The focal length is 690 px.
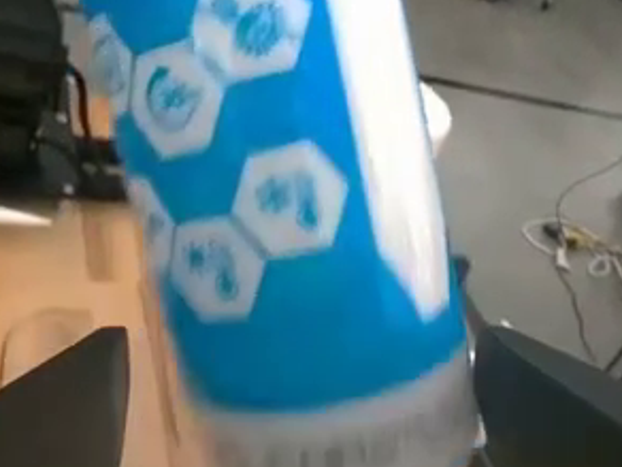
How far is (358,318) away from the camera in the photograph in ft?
0.35

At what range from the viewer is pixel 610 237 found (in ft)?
9.11

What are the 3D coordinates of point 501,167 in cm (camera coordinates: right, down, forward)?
(76.3, -26.7, 289.4)

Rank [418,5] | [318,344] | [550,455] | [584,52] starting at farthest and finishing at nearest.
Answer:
[584,52] > [418,5] > [318,344] > [550,455]

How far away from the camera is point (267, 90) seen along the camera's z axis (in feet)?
0.33

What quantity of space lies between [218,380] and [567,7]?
541.7 cm

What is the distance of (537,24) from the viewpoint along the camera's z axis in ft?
14.67

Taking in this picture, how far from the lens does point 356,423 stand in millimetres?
112

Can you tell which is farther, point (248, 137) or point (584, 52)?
point (584, 52)

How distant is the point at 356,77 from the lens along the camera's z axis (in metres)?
0.10

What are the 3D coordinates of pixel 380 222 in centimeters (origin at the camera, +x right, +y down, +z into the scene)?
(1.0, -0.2, 10.6)

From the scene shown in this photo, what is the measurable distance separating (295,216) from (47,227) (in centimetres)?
53.0

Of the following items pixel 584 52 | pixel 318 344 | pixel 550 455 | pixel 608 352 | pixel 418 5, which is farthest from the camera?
pixel 584 52

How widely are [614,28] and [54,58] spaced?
5.21m

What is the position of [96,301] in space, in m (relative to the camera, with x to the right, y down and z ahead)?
(-0.174, 0.055, 0.546)

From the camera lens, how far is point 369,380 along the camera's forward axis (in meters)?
0.11

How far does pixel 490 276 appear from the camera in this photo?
7.530ft

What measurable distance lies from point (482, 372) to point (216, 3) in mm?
67

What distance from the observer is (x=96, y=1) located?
105mm

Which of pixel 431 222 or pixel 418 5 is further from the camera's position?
pixel 418 5

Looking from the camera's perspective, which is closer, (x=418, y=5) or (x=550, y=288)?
(x=550, y=288)

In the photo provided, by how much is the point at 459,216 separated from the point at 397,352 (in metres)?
2.44

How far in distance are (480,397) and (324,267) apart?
0.102 ft
